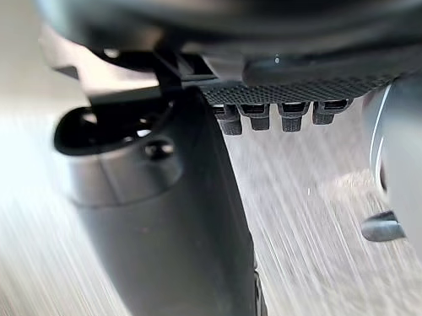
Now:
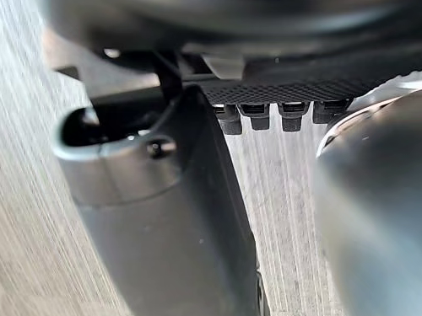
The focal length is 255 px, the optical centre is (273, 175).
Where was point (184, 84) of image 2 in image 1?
on the gripper
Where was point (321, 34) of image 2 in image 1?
on the gripper
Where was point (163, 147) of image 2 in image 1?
on the gripper
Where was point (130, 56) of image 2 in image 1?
on the gripper
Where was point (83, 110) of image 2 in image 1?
on the gripper
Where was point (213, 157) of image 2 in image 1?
on the gripper
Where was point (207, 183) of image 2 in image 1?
on the gripper
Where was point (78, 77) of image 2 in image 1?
on the gripper
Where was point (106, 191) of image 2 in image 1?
on the gripper
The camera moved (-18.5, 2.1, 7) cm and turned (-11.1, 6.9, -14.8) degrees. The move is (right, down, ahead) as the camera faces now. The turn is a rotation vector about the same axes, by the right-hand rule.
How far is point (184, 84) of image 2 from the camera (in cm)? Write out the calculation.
Match in image 1: it moves with the camera, so can't triangulate
Estimated depth ≈ 6.3 cm
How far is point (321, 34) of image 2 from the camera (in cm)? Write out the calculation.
Match in image 1: it moves with the camera, so can't triangulate
Estimated depth ≈ 4.8 cm
